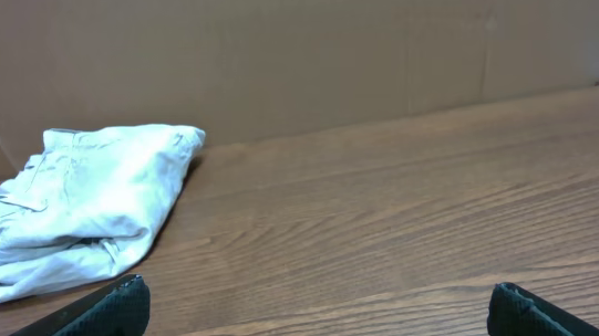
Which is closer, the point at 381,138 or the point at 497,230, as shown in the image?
the point at 497,230

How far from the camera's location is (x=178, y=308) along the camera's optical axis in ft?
1.056

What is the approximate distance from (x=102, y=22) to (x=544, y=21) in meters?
0.692

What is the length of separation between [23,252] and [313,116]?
0.423m

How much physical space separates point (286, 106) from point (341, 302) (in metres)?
0.375

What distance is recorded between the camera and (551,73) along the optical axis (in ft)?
2.049

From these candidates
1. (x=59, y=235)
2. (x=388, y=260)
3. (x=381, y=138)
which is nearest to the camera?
(x=388, y=260)

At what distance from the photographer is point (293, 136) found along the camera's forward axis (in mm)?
618

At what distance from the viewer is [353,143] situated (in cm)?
56.4

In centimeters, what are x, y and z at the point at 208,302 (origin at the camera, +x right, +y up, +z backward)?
(-8.0, -11.9, -32.3)

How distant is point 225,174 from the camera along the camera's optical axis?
533mm

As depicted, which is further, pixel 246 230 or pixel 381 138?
pixel 381 138

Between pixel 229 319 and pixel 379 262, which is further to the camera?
pixel 379 262

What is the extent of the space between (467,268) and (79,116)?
23.06 inches

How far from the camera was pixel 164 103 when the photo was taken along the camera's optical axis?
58.0 cm

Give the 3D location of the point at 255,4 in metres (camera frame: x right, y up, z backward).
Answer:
(-0.063, 0.235, -0.522)

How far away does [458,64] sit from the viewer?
1.963 feet

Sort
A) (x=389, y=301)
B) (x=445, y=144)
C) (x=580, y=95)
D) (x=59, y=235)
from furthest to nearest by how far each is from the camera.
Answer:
1. (x=580, y=95)
2. (x=445, y=144)
3. (x=59, y=235)
4. (x=389, y=301)

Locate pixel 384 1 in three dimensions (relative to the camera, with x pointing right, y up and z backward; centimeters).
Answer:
(13.0, 25.2, -53.6)

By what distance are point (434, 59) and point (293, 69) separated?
0.775ft

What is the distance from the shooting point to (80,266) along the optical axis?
35.5cm

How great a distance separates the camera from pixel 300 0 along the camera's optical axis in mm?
525

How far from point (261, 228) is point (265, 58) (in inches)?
11.18
